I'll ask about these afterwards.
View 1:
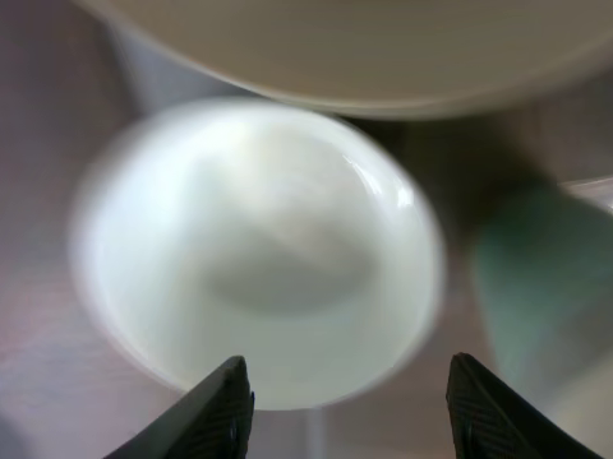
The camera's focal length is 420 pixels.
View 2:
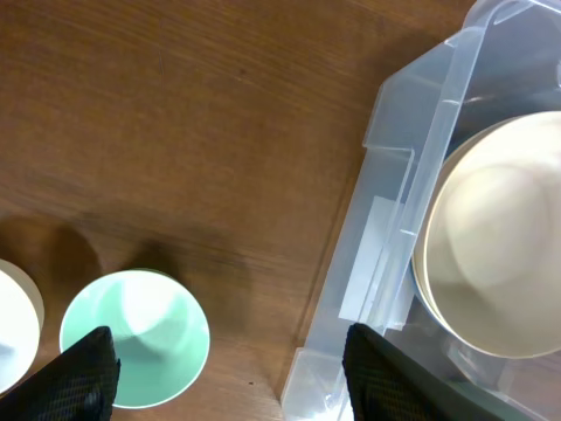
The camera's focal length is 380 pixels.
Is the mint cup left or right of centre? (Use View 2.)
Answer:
left
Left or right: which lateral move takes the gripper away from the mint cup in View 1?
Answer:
left
